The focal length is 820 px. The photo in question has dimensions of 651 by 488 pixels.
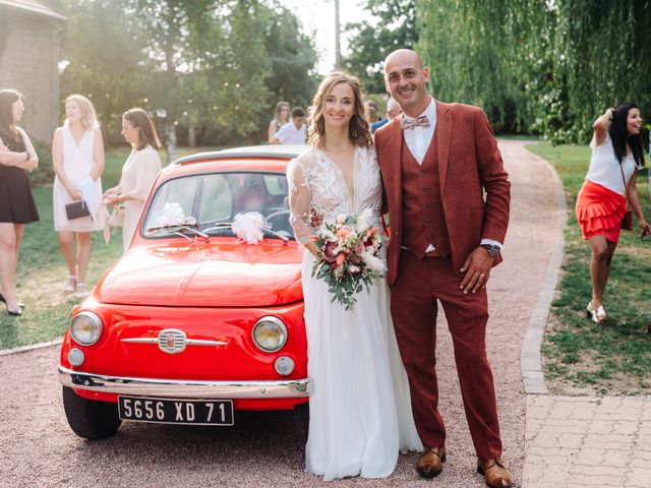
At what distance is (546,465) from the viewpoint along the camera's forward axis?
4.55 metres

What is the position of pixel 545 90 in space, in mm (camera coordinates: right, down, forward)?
(5628, -3912, 20953)

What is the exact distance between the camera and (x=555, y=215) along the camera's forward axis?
1622cm

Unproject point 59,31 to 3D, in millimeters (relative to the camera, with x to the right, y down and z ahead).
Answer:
(-9474, -7590, 29203)

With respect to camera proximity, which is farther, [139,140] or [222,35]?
[222,35]

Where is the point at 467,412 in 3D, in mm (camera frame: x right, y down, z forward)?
(755, 896, 4363)

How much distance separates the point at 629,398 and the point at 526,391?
0.69 meters

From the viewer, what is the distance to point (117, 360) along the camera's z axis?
456 cm

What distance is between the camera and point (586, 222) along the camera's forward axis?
7594 mm

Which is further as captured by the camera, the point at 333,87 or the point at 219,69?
the point at 219,69

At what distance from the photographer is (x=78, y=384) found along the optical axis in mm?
4629

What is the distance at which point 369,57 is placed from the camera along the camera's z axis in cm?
5991

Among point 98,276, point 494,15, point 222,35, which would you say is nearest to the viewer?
point 98,276

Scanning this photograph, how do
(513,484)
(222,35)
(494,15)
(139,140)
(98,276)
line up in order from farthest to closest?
1. (222,35)
2. (494,15)
3. (98,276)
4. (139,140)
5. (513,484)

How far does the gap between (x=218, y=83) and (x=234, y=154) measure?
26920mm

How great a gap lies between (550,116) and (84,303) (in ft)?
63.9

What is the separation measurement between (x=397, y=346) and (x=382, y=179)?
98 cm

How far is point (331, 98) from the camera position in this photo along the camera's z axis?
4.56m

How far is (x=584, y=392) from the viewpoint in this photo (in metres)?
5.79

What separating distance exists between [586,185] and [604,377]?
2.33m

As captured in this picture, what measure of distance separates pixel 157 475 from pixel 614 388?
327 centimetres

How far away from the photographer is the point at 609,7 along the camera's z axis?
1301 cm
